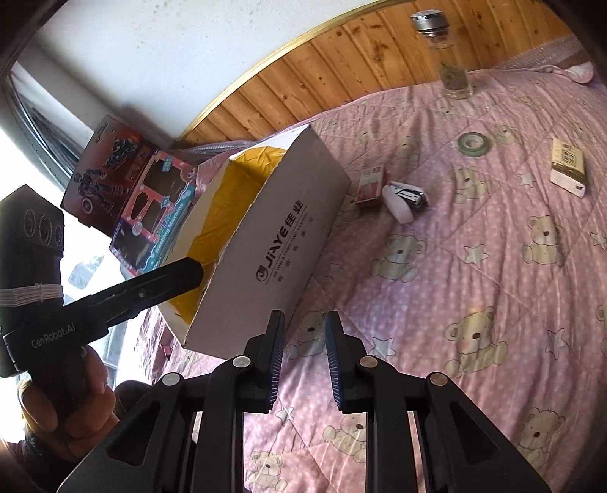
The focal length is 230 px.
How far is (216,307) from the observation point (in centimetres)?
21.5

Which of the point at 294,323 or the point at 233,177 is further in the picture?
the point at 233,177

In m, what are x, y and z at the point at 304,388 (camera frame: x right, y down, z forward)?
(0.001, 0.145, 0.230)

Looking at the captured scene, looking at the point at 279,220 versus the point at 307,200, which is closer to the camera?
the point at 279,220

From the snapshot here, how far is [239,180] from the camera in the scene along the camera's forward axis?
45.3cm

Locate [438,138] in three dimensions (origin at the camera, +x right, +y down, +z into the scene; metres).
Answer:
(0.212, -0.185, 0.286)

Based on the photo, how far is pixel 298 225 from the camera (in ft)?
0.920

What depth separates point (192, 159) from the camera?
0.771 meters

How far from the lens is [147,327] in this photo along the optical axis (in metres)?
0.586

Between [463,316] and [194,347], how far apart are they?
256mm

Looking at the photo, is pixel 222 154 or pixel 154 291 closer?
pixel 154 291

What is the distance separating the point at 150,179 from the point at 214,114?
0.370 m

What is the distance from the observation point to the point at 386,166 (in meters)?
0.321

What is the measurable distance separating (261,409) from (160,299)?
0.081m

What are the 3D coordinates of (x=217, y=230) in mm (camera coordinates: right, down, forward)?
(-169, -53, 436)

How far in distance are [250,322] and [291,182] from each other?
0.167 metres

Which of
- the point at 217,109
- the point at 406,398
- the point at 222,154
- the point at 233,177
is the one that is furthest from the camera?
the point at 222,154

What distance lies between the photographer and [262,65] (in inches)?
18.34

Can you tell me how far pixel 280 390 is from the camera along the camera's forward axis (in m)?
0.244

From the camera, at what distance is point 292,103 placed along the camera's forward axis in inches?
22.51

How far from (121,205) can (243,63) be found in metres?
0.729

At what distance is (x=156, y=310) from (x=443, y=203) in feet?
2.492

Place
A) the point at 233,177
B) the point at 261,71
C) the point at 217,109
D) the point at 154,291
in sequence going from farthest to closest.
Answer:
1. the point at 217,109
2. the point at 261,71
3. the point at 233,177
4. the point at 154,291
